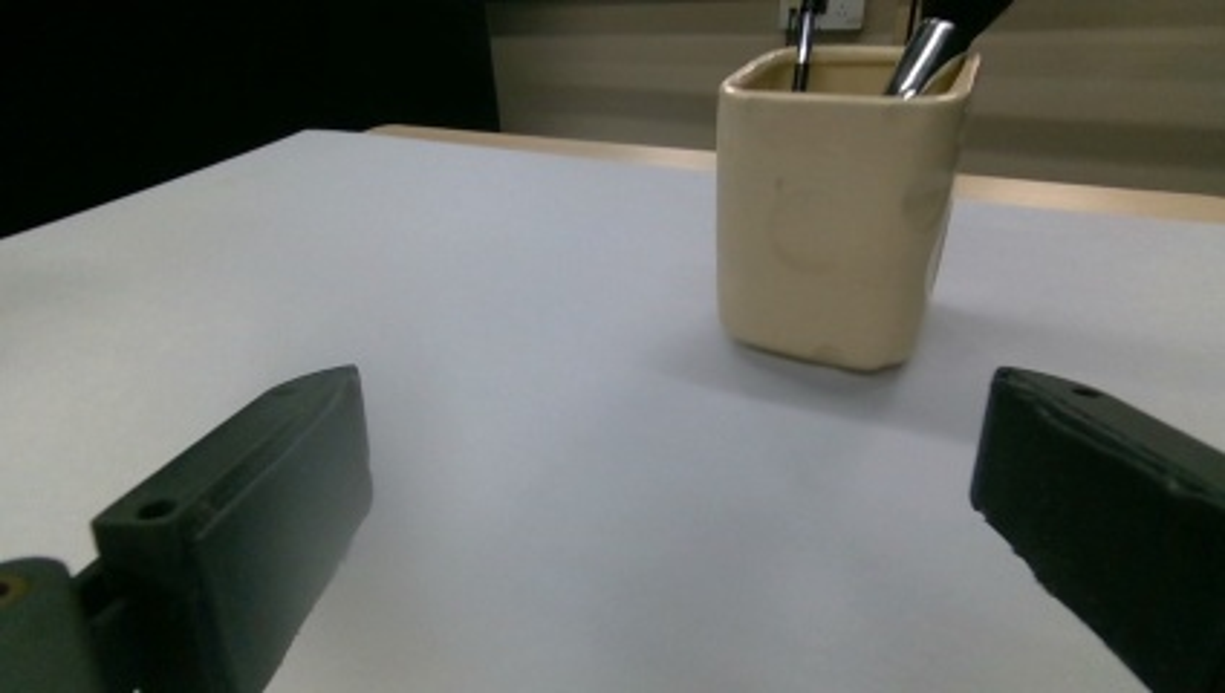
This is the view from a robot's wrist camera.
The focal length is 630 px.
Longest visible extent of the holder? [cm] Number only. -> 13.1
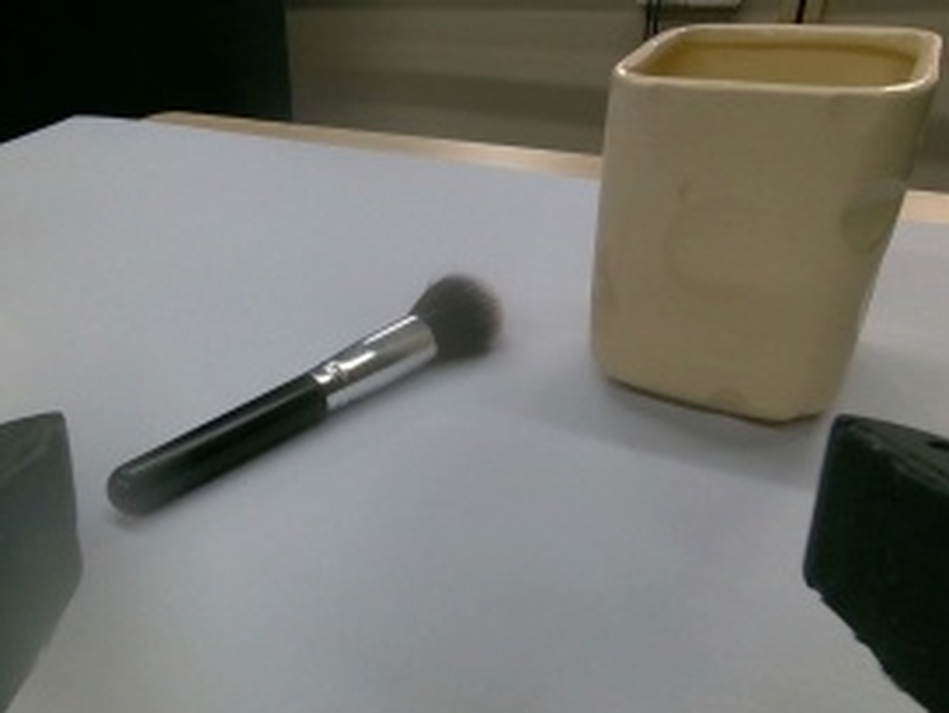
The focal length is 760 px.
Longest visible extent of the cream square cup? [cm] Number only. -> 13.2
